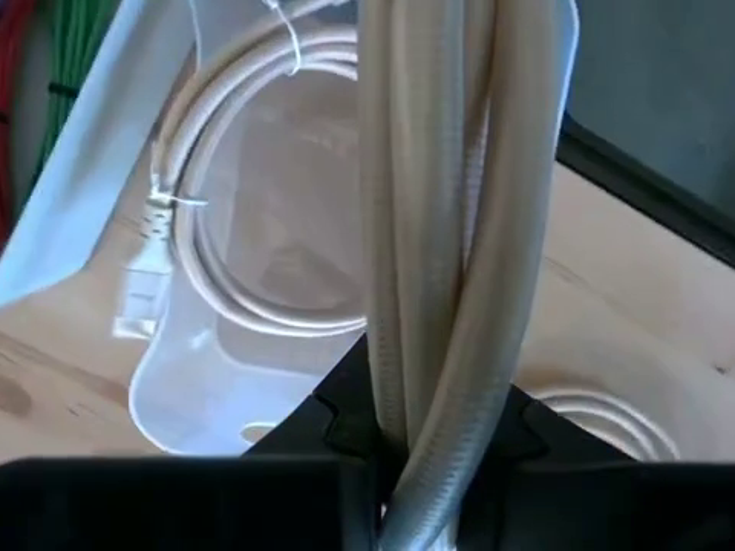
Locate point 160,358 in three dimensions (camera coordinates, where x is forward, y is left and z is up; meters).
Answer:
(0.222, 0.093, -0.038)

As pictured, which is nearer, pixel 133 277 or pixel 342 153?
pixel 133 277

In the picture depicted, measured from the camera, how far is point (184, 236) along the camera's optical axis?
183 millimetres

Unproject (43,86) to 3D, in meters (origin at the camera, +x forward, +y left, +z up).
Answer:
(0.239, 0.158, 0.092)

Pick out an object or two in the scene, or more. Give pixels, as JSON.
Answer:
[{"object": "coiled cable", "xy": [273, 291]}]

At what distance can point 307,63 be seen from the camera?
0.631 ft

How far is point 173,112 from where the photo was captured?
6.98 inches

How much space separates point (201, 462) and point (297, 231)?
8.97 inches

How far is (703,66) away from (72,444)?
1.17m

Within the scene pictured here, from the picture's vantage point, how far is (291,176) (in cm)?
25.7

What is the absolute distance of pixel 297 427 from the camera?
2.55 inches

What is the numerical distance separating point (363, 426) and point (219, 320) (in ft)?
0.69

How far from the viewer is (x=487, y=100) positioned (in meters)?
0.06

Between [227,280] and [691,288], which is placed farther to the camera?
[691,288]

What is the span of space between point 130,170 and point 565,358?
0.25 metres

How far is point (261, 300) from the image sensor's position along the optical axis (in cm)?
20.6

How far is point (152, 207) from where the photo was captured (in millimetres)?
179

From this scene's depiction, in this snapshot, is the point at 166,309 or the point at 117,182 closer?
the point at 166,309
